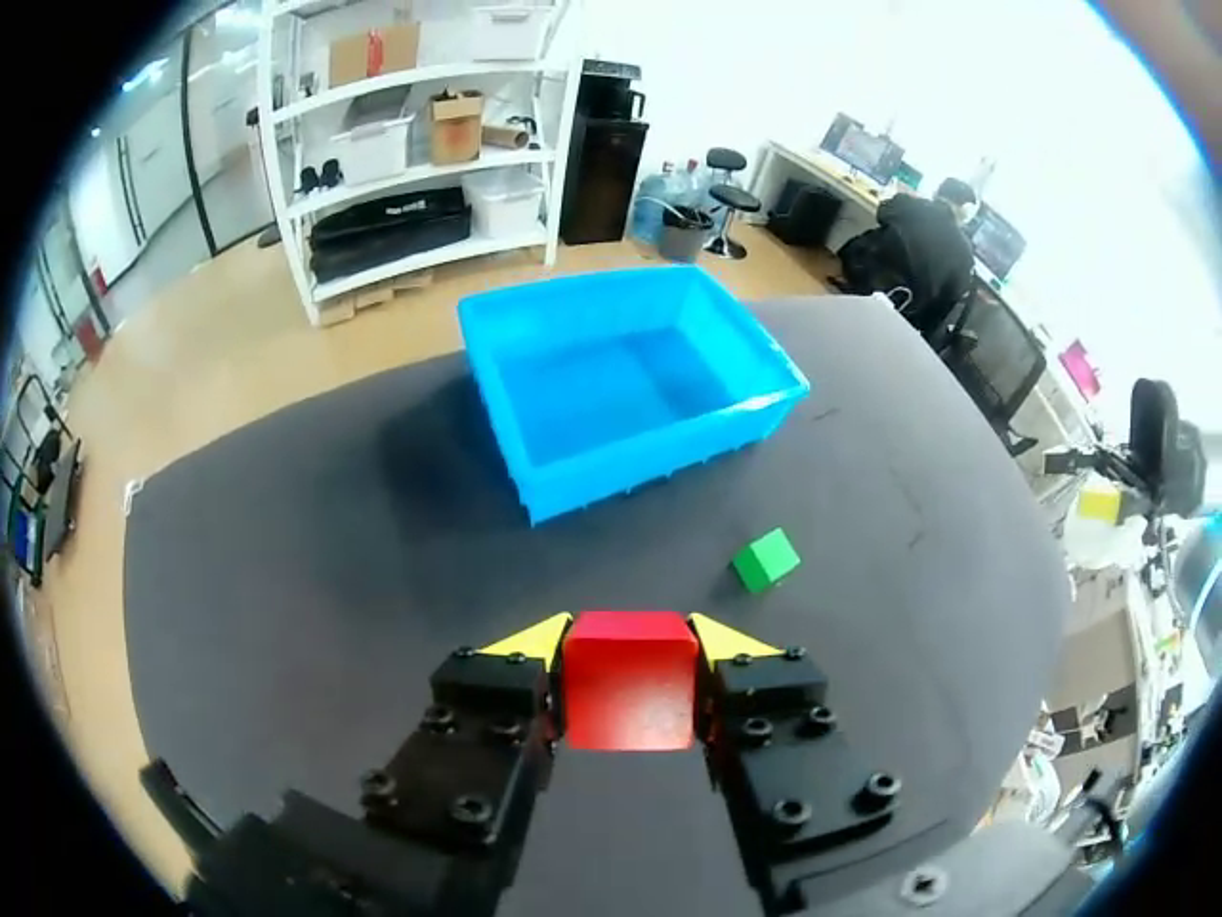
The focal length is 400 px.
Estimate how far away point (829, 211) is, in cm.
211.4
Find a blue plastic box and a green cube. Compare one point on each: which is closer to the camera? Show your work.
Blue plastic box: pixel (617, 377), depth ≈ 33.9 cm
Green cube: pixel (770, 554), depth ≈ 24.8 cm
Compare the depths: 24.8 < 33.9
Closer: green cube
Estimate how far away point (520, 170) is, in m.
1.436
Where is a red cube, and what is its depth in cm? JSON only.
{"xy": [631, 660], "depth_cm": 8.4}
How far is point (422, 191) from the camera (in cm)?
128.5
